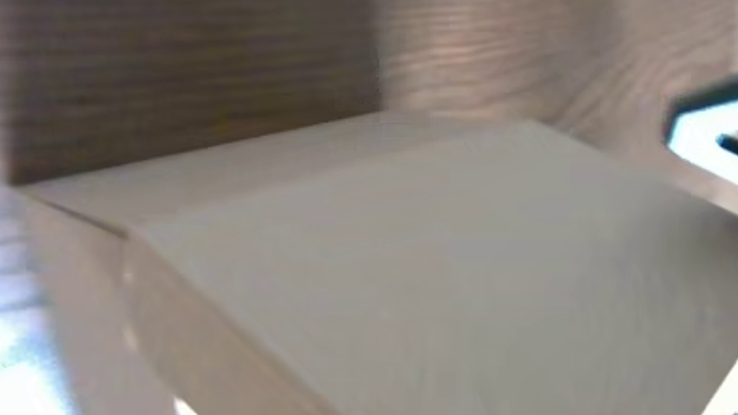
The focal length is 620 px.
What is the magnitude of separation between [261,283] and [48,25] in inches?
5.68

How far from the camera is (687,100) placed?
0.656 ft

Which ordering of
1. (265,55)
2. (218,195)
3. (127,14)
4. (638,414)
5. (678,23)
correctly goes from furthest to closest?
(678,23) → (265,55) → (127,14) → (218,195) → (638,414)

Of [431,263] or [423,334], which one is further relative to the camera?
[431,263]

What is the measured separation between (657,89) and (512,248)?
1.841ft

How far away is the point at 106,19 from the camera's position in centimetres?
25.4

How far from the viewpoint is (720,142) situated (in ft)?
0.66

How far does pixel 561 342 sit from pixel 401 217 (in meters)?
0.07

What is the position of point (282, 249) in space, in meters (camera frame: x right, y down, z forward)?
(-0.024, 0.012, 0.176)

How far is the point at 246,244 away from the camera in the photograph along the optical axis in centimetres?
17.7

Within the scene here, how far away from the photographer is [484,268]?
0.575 feet

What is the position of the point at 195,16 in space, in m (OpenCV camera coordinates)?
(-0.072, -0.081, 0.278)

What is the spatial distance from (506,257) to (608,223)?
0.175 feet

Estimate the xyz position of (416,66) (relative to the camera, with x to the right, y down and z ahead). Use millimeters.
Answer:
(30, -84, 377)

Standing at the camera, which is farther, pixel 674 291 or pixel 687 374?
pixel 674 291

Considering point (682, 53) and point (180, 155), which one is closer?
point (180, 155)

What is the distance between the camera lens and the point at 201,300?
0.16m

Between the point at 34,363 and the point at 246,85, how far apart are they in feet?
0.48

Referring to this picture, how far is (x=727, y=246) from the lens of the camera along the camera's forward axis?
0.675 ft

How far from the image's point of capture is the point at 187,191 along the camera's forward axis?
213 mm

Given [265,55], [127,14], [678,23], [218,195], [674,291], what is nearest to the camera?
[674,291]

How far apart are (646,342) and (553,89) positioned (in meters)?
0.38

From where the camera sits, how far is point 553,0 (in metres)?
0.47
